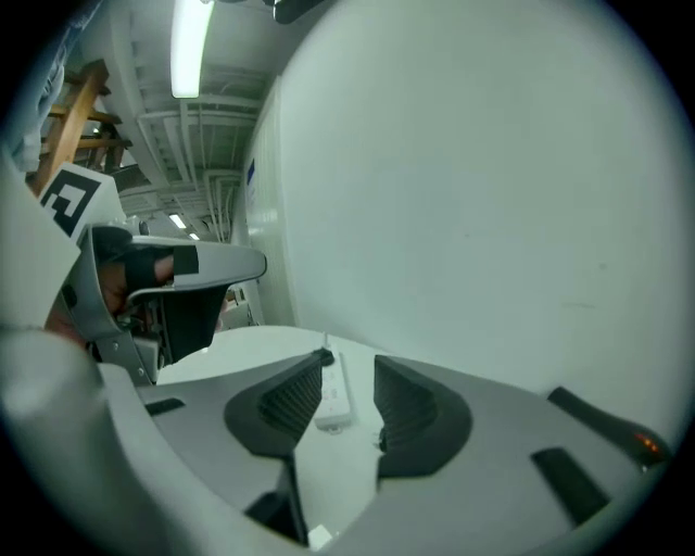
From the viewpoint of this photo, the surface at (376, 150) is 28.0 centimeters away.
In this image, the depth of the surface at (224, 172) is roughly 146.2 centimeters.
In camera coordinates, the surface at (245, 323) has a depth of 268.6 centimeters.
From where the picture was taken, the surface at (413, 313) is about 29.9 centimeters away.
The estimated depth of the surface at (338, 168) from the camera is 37.0 centimeters.
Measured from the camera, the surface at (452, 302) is 24.0 centimeters away.
